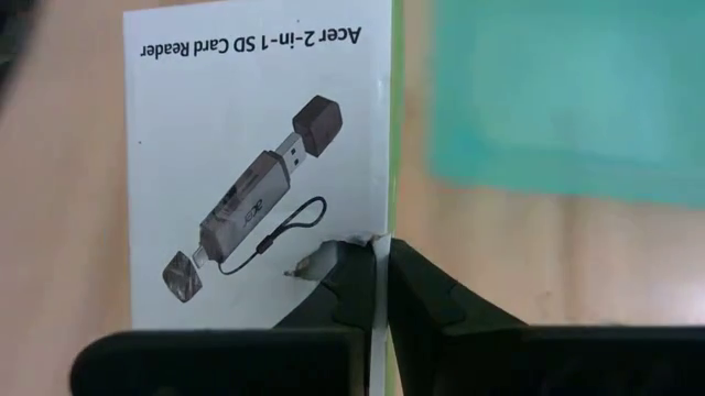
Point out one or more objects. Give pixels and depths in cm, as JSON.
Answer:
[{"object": "white printed packet", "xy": [259, 165], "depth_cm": 10.6}]

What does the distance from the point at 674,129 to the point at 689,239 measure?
7.2 cm

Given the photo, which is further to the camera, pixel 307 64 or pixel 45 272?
pixel 45 272

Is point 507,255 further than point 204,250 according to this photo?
Yes

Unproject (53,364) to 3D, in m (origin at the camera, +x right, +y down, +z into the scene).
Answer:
(-0.140, 0.080, 0.168)

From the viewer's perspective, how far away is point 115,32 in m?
0.211

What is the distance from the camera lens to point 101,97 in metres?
0.201

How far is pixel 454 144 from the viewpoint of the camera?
0.705 feet

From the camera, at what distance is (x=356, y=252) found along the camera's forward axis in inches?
3.70

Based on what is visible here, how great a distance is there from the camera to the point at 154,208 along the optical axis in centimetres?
11.4

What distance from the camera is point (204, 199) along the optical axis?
0.110 m

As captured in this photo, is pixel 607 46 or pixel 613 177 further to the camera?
pixel 607 46

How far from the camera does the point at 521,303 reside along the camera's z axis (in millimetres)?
195

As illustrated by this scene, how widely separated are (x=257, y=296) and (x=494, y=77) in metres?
0.201

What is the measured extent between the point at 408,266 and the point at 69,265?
0.182 meters

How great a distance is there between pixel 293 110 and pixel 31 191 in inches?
6.77

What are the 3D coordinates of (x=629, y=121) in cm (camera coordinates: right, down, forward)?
(18.1, -4.8, 23.1)

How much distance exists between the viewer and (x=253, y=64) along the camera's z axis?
0.105 meters
